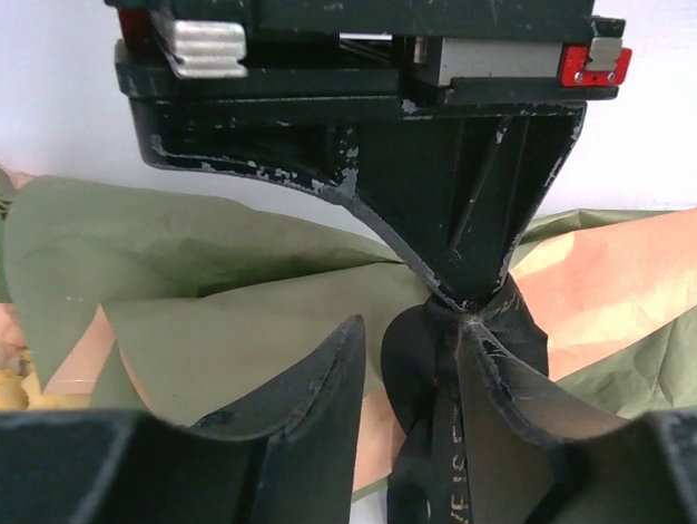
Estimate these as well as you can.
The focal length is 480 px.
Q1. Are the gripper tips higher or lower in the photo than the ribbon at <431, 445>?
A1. Higher

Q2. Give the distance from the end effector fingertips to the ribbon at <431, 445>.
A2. Approx. 2.7 inches

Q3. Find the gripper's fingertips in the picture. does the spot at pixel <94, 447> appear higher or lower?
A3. Lower

